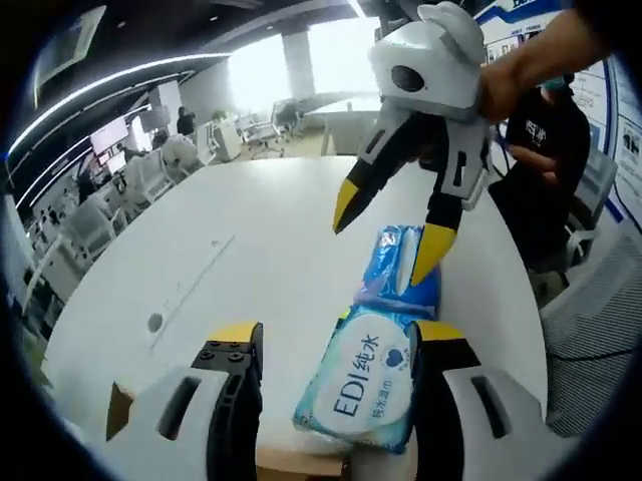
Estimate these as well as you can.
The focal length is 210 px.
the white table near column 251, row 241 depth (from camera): 39 centimeters
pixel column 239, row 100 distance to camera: 402 centimeters
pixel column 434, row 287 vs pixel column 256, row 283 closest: pixel column 434, row 287
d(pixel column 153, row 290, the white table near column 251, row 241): 24 centimeters
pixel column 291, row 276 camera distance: 32 centimeters
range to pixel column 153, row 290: 30 centimeters
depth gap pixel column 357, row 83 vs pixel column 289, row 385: 325 centimeters
